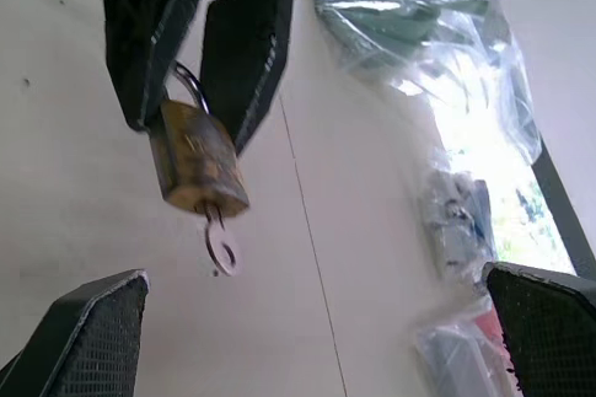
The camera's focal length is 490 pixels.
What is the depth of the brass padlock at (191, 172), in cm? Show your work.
Physical span: about 2.1 cm
Endpoints: (158, 181), (237, 160)
Span in pixels = sqrt((237 - 158)^2 + (181 - 160)^2) = 82 px
Distance from the camera = focal length * physical span / span in pixels = 490 * 2.1 / 82 = 12.5 cm
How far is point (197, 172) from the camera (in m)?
0.113
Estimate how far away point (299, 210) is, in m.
0.339
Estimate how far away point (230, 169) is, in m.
0.121
